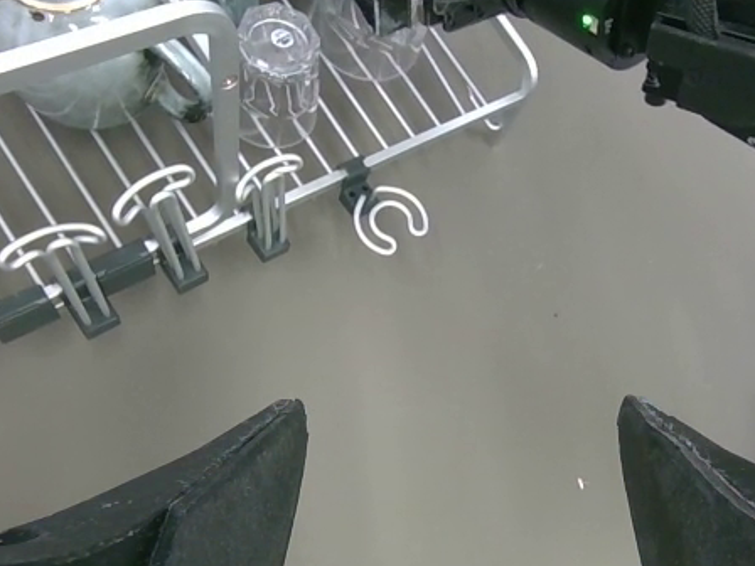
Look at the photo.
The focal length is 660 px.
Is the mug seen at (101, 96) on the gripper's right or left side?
left
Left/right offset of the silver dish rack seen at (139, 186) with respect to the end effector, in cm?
left by 15.3 centimeters
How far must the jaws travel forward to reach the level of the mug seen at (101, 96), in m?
0.253 meters
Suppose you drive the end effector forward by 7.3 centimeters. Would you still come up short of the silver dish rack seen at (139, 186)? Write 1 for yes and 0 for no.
1
